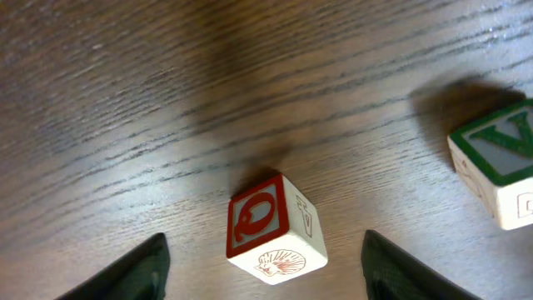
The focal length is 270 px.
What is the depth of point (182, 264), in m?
0.160
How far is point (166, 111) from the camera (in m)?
0.092
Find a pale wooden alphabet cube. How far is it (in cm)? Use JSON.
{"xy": [275, 246], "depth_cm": 9.6}
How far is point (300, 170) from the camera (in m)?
0.114
